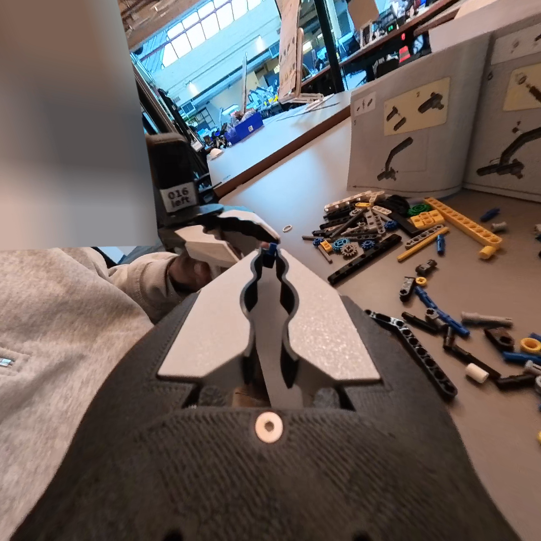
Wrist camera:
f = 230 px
measured depth of point (514,14):
17.1 centimetres.
depth separation point (446,216) to point (357,83):
394.3 centimetres.
distance from point (224,494) to point (357,83):
563.2 centimetres.
greater camera distance (point (381,3), point (224,494)):
Point (381,3).
estimated depth of point (228,235):
25.0 centimetres.
